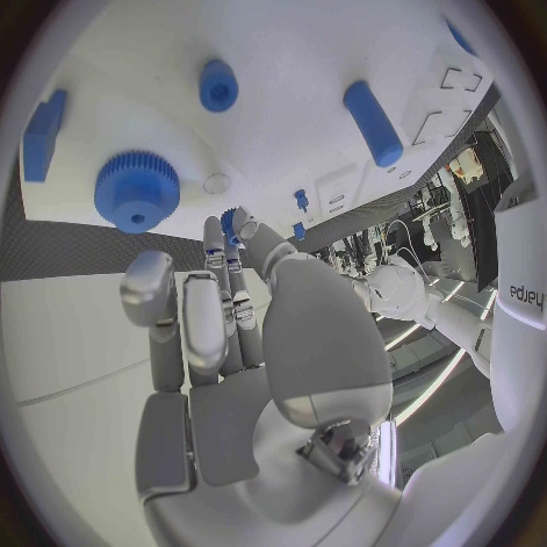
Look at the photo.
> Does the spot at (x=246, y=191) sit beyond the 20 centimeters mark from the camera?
Nope
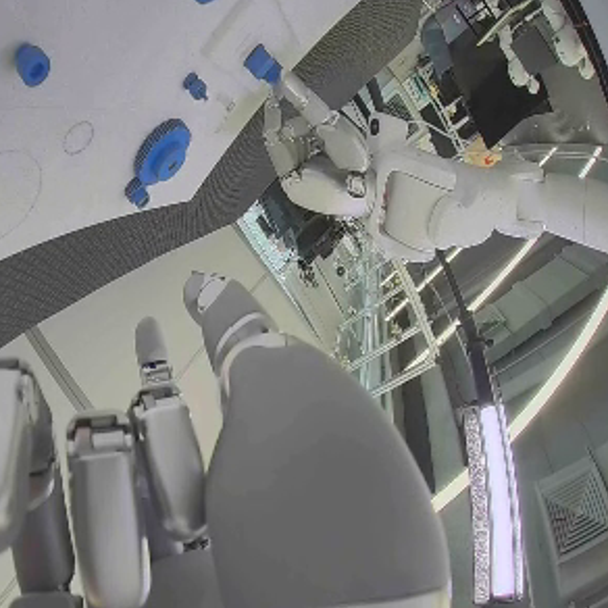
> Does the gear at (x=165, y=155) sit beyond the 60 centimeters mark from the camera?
Nope
